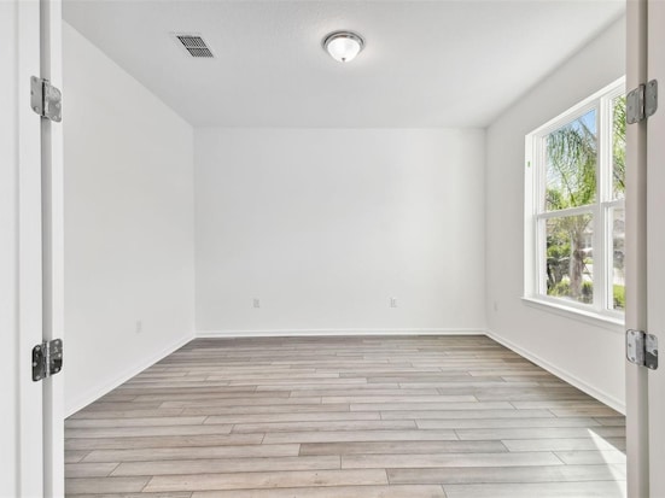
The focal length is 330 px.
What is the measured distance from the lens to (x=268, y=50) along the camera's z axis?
2584 millimetres

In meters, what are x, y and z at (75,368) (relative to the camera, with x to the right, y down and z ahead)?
(-1.84, 0.86, 2.45)

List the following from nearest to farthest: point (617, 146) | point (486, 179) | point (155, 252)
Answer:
point (617, 146), point (155, 252), point (486, 179)

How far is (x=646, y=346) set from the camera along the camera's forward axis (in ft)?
2.45

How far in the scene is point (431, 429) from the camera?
207 centimetres

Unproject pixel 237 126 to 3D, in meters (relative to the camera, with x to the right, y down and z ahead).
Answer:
(-1.21, -1.58, 4.28)

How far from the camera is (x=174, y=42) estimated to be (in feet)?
8.32

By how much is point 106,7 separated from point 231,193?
234 centimetres

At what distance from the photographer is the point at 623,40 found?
84.5 inches

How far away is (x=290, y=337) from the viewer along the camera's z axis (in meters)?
4.28

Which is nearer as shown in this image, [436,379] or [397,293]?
[436,379]

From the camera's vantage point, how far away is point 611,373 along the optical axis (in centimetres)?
227

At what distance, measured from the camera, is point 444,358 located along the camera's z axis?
3.38 meters

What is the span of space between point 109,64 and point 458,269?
4.22 meters

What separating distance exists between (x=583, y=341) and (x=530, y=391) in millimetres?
580

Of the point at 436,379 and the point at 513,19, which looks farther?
the point at 436,379

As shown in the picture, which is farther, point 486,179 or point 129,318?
point 486,179

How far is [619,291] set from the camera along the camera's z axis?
2.37 meters

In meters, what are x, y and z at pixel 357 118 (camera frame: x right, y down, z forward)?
(0.31, -1.58, 3.97)

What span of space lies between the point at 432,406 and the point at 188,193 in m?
3.64

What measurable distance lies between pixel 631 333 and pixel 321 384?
2368mm

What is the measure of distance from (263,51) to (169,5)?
2.21ft

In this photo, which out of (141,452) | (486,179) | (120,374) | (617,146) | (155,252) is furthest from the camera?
(486,179)
